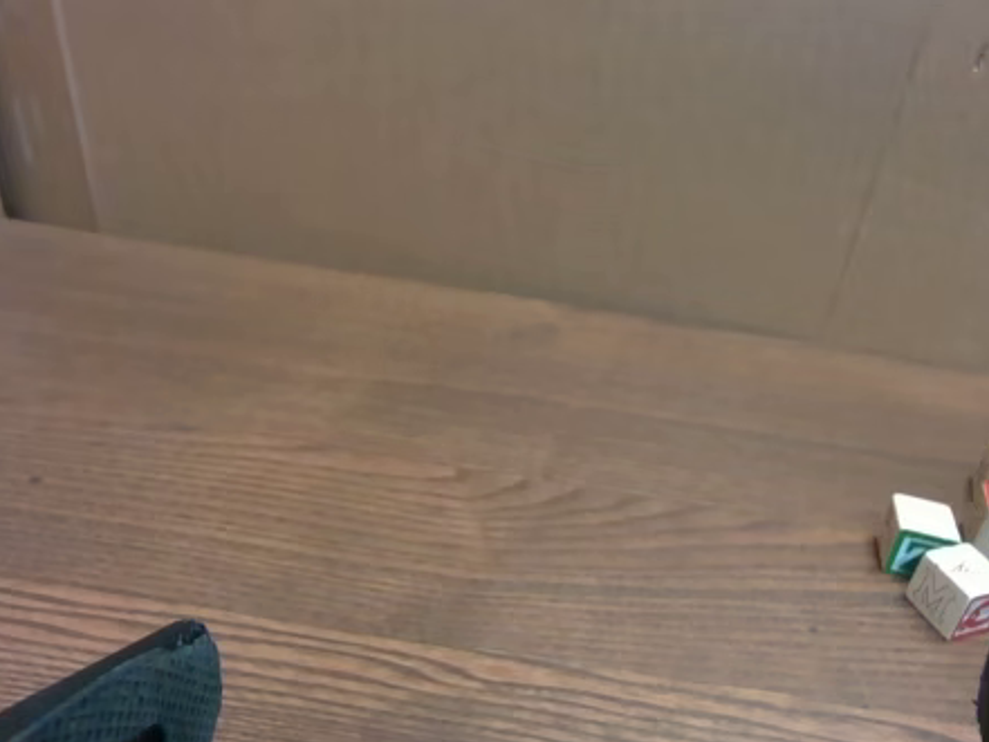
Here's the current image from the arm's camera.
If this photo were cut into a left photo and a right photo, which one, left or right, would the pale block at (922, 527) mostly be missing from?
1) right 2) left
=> 2
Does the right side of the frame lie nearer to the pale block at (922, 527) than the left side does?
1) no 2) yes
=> 2
